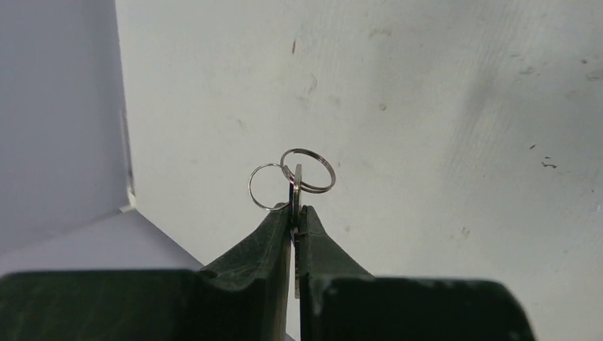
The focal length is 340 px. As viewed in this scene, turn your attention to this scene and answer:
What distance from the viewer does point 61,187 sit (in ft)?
2.024

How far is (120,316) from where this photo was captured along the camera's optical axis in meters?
0.031

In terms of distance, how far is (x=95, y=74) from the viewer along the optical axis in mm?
589

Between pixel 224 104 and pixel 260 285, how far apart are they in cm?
38.8

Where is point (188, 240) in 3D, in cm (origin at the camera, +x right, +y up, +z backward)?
(-19.7, -12.3, -59.9)

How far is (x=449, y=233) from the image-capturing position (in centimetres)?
29.2

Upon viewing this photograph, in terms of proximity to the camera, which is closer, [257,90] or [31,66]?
[257,90]

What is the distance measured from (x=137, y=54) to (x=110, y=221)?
1.130 ft

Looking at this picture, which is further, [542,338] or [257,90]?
[257,90]

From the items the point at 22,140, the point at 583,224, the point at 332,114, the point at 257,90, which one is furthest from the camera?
the point at 22,140

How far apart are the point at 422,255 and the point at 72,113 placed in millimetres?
598

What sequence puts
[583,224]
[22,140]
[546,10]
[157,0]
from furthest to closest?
[22,140]
[157,0]
[583,224]
[546,10]

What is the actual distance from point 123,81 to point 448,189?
541 mm

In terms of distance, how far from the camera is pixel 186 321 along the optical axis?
0.116 ft

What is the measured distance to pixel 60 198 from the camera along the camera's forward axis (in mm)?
623

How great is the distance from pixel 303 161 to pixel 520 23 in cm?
22.7

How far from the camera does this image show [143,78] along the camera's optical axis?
53.2 centimetres

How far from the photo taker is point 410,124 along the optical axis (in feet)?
0.933

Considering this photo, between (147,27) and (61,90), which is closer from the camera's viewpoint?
(147,27)

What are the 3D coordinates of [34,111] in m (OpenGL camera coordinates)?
(-0.420, 0.093, -0.538)

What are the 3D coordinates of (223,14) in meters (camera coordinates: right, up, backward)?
(-0.087, 0.174, -0.382)

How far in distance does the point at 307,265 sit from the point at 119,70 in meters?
0.652

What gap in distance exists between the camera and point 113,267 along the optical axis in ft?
1.914
